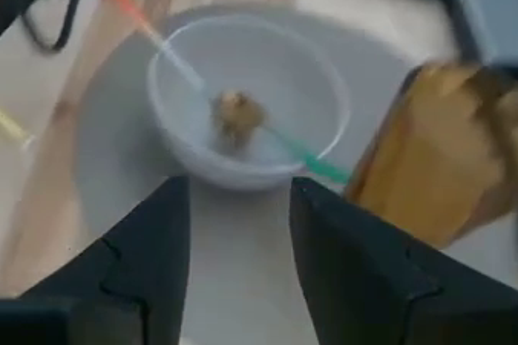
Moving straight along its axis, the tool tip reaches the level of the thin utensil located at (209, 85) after 0.322 metres.
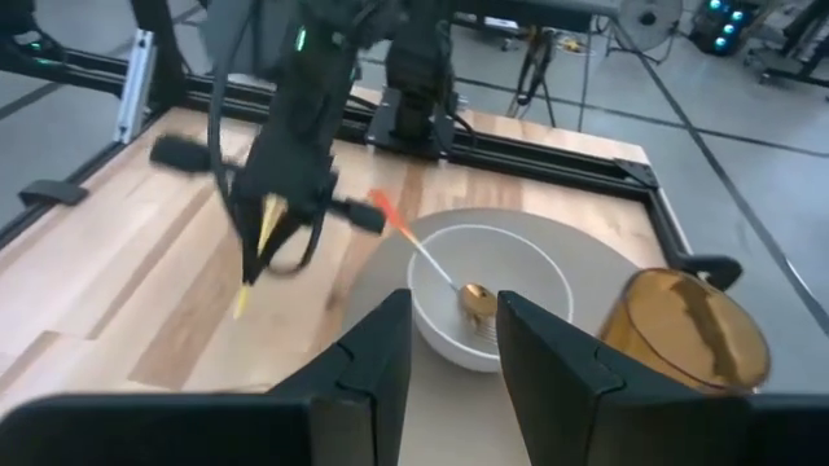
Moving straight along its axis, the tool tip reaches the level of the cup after 0.125 metres.
